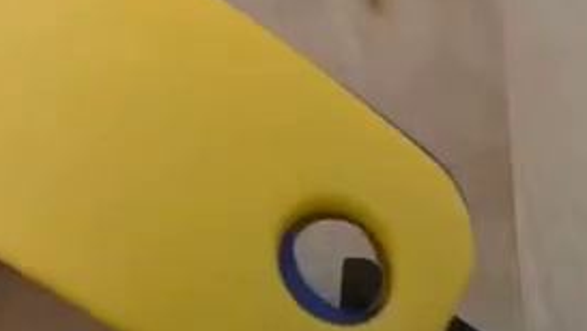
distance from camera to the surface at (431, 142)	5 inches.
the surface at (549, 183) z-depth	5 inches.
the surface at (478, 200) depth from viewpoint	5 inches.
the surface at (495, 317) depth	4 inches.
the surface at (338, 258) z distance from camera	4 inches.
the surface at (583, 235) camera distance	5 inches.
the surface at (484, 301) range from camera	4 inches.
